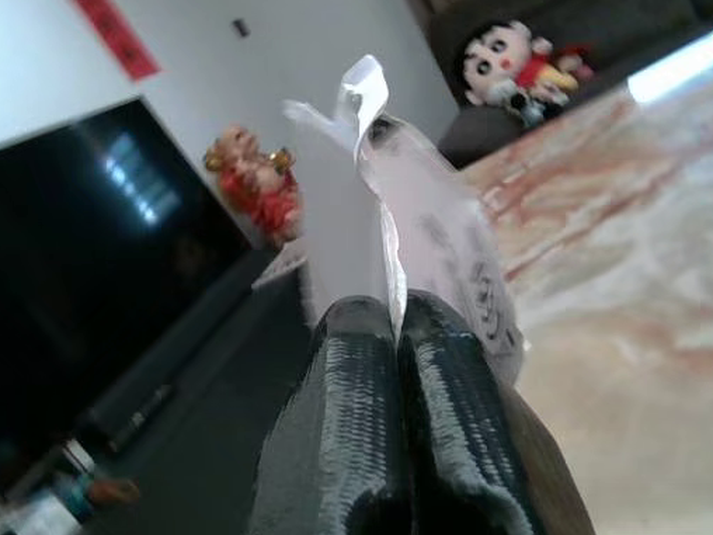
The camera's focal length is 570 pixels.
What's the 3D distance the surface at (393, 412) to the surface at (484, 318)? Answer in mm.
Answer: approx. 77 mm
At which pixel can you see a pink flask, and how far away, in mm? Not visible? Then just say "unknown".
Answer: unknown
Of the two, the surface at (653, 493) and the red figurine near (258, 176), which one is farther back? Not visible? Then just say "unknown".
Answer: the red figurine near (258, 176)
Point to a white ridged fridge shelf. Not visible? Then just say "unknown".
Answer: unknown
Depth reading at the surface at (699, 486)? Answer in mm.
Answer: approx. 212 mm
